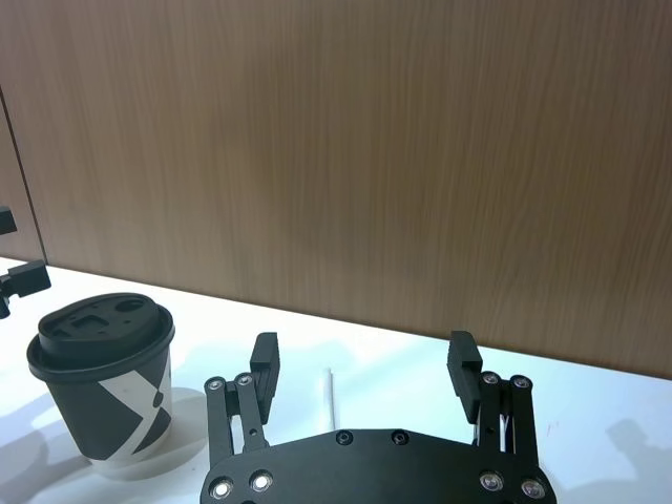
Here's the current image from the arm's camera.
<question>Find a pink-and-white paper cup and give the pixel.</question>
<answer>I can't spot any pink-and-white paper cup.</answer>
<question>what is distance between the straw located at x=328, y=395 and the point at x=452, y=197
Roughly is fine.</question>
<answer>Around 21 cm.</answer>
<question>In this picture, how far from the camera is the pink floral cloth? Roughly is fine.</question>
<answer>I'd need a view that shows the pink floral cloth, and this one doesn't.</answer>
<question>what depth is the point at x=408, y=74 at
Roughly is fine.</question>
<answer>Around 36 cm.</answer>
